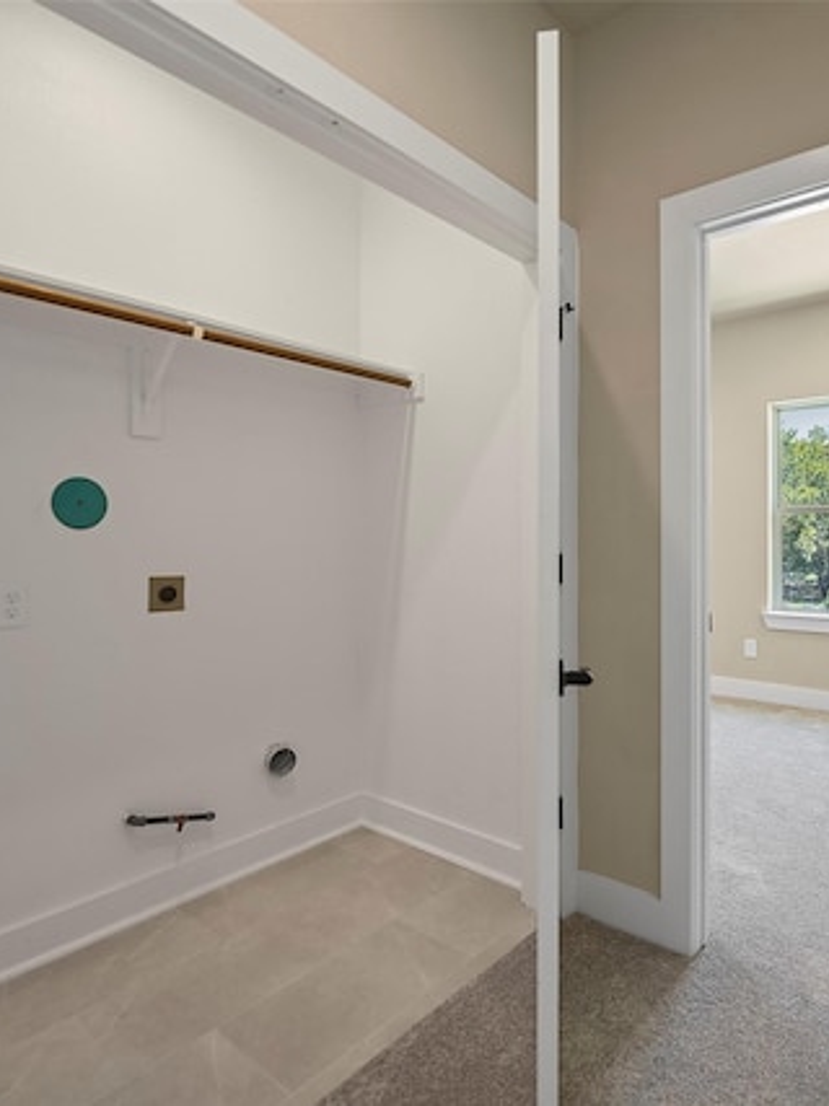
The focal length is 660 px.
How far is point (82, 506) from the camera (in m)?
1.983
